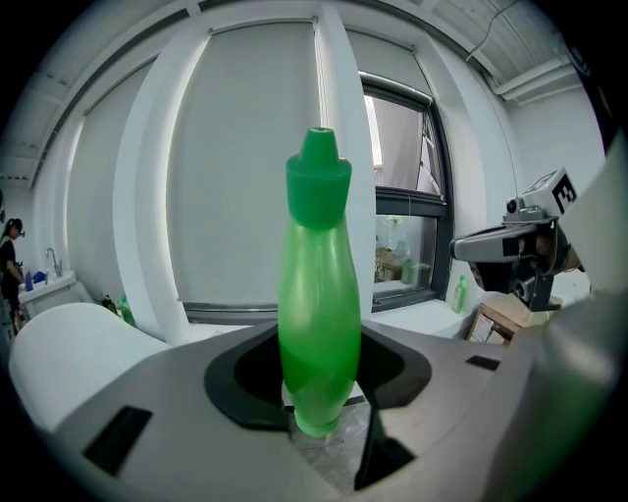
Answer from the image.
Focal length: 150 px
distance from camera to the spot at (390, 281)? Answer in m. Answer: 1.087 meters.
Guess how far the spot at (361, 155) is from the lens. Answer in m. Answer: 0.400 meters.
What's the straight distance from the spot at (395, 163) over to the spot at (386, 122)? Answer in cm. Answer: 41.4 centimeters.
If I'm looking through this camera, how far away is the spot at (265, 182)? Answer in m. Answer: 0.541 meters.
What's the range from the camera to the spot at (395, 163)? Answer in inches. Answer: 41.3 inches.
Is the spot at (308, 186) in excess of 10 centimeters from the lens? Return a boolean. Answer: False
